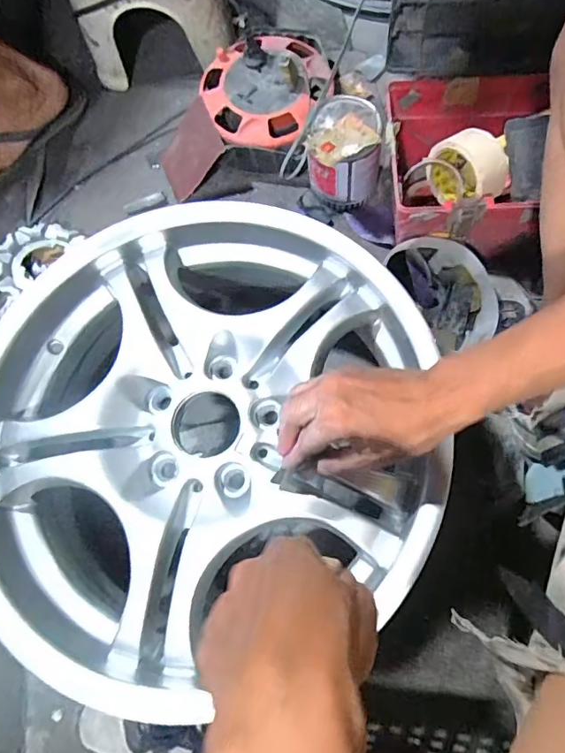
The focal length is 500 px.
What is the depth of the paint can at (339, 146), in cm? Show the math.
Opposite edges: (342, 95), (342, 210)
Actual size ≈ 16.6 cm
Apparent size = 210 - 95 = 115 px
Depth = focal length · actual size / apparent size = 500 · 16.6 / 115 = 72.2 cm
